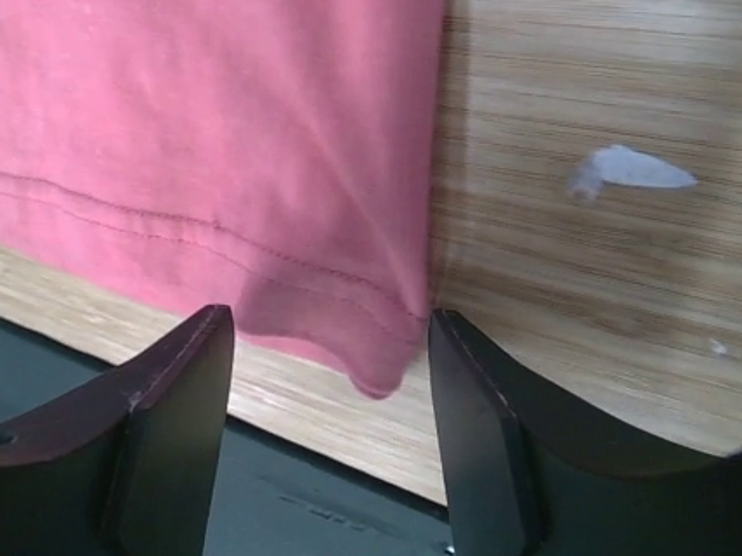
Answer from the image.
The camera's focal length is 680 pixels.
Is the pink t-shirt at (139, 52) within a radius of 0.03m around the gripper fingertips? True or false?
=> False.
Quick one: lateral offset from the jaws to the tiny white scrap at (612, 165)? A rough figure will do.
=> 0.05m right.
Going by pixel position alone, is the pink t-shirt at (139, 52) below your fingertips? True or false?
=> False.
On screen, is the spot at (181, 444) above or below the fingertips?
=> Below.
